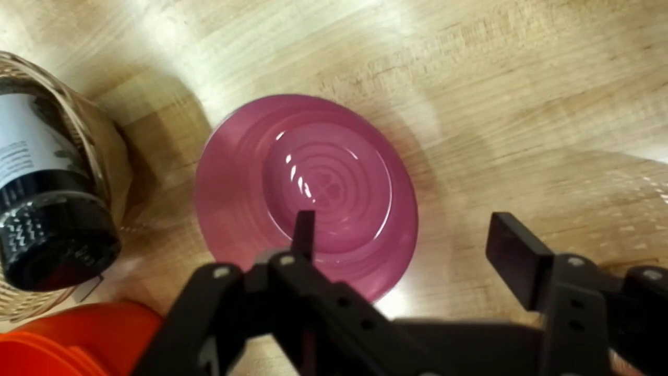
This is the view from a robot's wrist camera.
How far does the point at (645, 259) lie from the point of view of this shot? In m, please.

Roughly 0.195 metres from the viewpoint.

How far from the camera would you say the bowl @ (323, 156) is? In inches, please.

I'd estimate 8.4 inches.

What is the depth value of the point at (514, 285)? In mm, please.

142 millimetres, roughly.

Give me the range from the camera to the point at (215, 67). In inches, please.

Looks like 9.6 inches.

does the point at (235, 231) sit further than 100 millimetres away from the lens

yes

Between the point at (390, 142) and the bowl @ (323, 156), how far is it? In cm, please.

Straight line: 4.0 centimetres.

